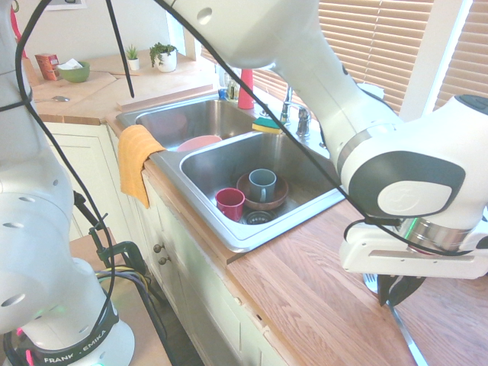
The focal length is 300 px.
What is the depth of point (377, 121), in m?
0.329
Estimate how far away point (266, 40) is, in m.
0.220
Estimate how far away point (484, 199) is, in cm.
31.0
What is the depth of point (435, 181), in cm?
28.1
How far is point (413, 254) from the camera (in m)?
0.405
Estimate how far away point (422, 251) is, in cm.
38.3
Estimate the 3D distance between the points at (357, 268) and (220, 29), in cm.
36.0
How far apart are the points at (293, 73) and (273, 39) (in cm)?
12.2
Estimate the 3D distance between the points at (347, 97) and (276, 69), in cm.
10.4
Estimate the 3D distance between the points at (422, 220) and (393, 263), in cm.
9.3
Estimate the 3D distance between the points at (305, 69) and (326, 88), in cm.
3.9
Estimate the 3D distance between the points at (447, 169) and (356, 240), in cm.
15.2
